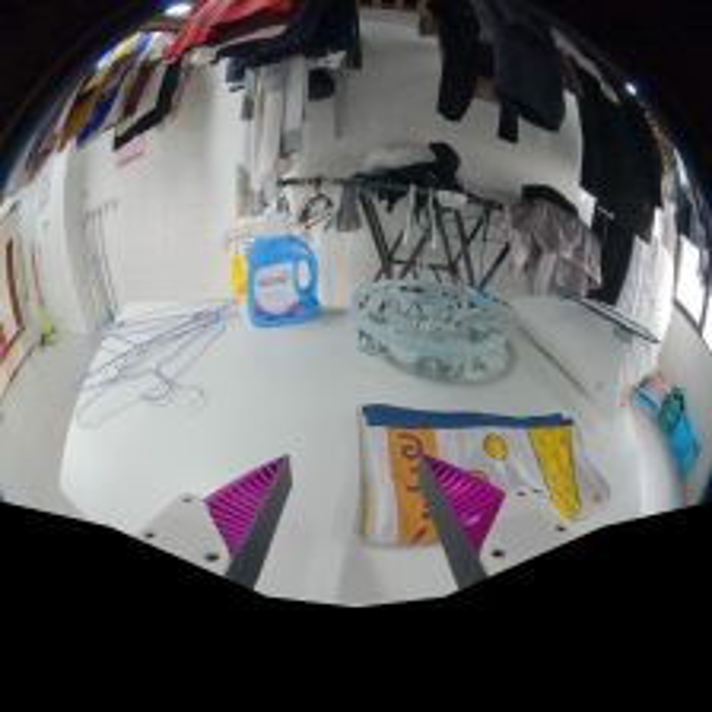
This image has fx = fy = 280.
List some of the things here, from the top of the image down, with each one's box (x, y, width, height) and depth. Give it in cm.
- black garment: [356, 143, 108, 70], 103.3 cm
- black drying rack: [277, 175, 232, 114], 148.7 cm
- gray garment: [337, 181, 25, 51], 118.3 cm
- black garment: [521, 184, 57, 32], 98.8 cm
- gray garment: [505, 200, 96, 96], 86.0 cm
- blue detergent bottle: [248, 213, 73, 114], 53.9 cm
- folded patterned cloth: [359, 407, 251, 140], 30.2 cm

